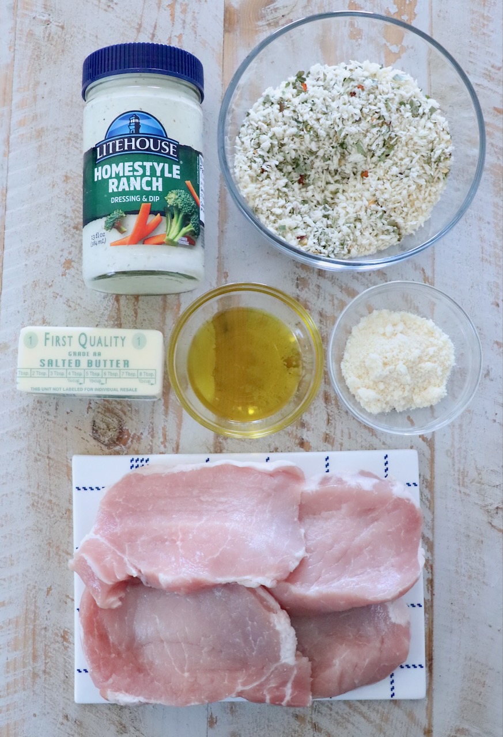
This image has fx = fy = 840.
Along the viewing direction, how far away is the glass jar of ranch dressing in m?

About 0.450 m from the camera.

What depth does the camera see the large clear glass bowl at (386, 53) at in m?

0.501 m, roughly.

How far does pixel (169, 250) lie from the point of view of this shot in m?

Pixel (169, 250) sits about 0.454 m away.

